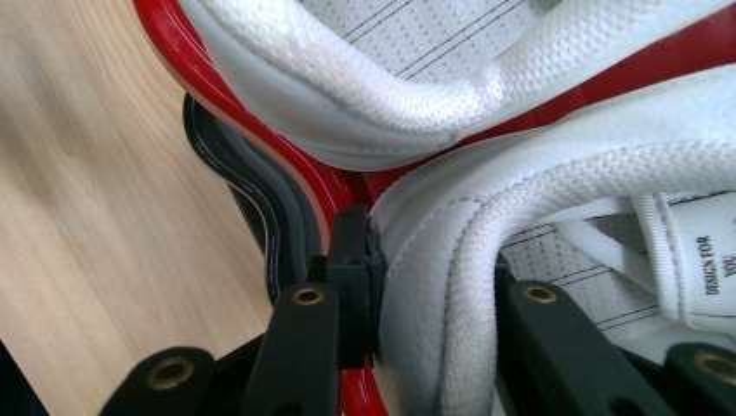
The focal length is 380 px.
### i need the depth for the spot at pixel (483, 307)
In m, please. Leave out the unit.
0.068

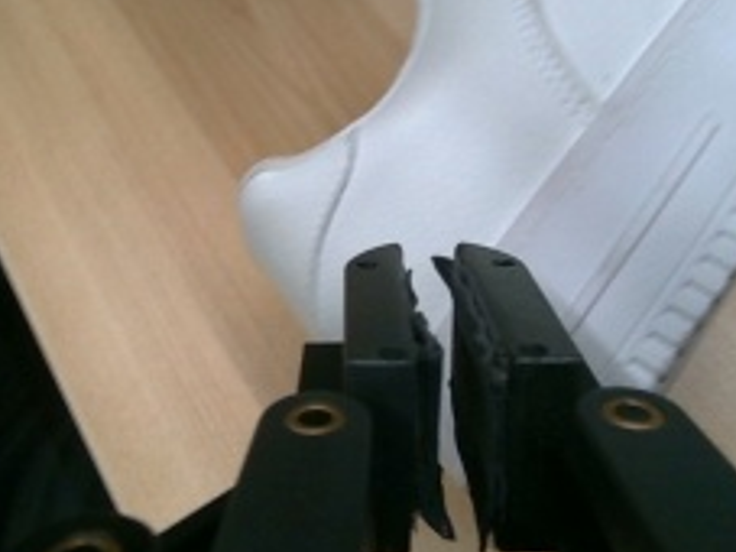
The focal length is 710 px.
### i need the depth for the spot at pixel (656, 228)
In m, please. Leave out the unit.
0.122

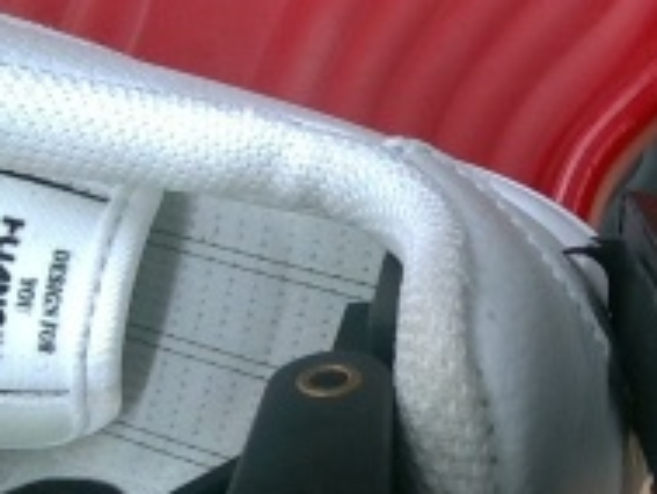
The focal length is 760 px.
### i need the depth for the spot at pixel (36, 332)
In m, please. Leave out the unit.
0.159

